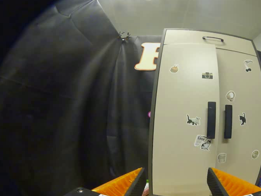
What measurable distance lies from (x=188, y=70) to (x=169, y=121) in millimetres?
222

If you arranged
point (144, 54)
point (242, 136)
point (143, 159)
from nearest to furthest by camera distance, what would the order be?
1. point (242, 136)
2. point (143, 159)
3. point (144, 54)

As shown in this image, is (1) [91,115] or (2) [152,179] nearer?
(2) [152,179]

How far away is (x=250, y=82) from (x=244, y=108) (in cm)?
14.1

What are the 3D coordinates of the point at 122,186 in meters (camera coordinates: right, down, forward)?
(-0.017, 0.092, 0.092)

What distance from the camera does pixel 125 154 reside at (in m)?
0.810

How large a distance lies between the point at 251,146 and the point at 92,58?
943 millimetres

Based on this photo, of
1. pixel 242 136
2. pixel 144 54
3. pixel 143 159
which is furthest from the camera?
pixel 144 54

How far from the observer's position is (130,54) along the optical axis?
989 mm

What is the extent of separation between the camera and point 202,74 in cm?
38.0

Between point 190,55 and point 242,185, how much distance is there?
50.0 centimetres

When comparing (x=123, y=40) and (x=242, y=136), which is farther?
(x=123, y=40)

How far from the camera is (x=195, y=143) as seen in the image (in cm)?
32.8

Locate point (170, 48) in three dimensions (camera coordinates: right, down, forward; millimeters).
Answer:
(157, -257, 500)

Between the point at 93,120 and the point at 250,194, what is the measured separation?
74.2 centimetres

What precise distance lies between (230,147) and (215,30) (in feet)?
7.016

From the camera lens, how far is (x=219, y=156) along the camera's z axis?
306 millimetres

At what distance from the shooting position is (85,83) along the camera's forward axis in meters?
0.660

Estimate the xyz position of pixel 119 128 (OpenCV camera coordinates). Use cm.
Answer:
(-8.4, 23.3, 85.1)

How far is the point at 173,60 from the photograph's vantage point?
0.468 metres

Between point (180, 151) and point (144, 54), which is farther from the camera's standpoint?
point (144, 54)

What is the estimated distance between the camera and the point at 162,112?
0.426m

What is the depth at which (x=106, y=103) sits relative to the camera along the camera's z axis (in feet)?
2.777
